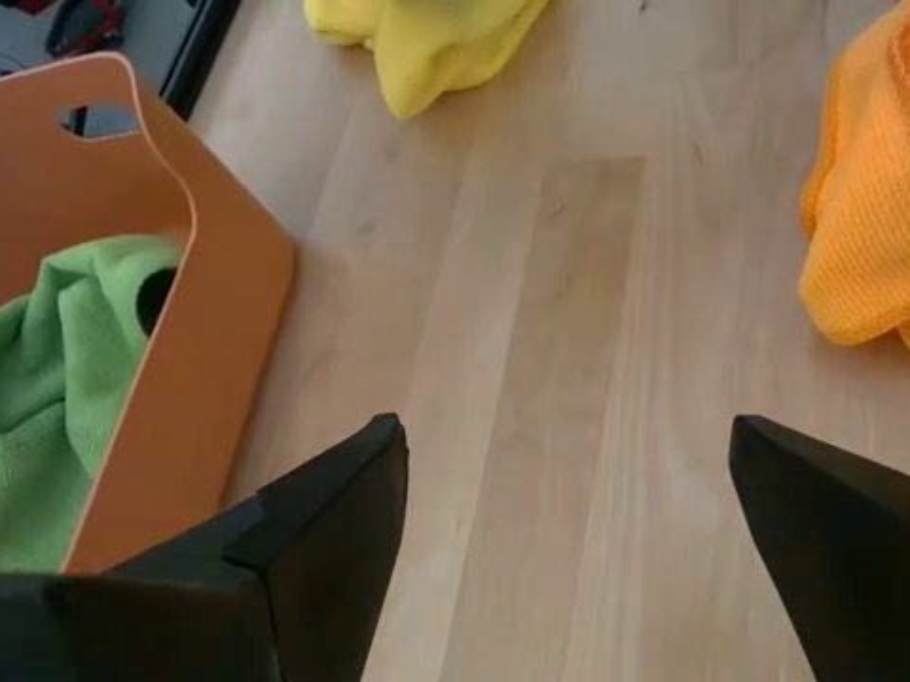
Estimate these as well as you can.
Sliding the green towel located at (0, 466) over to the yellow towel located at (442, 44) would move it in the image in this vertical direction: up.
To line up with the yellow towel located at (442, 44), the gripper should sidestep left.
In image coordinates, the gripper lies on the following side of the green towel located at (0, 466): right.
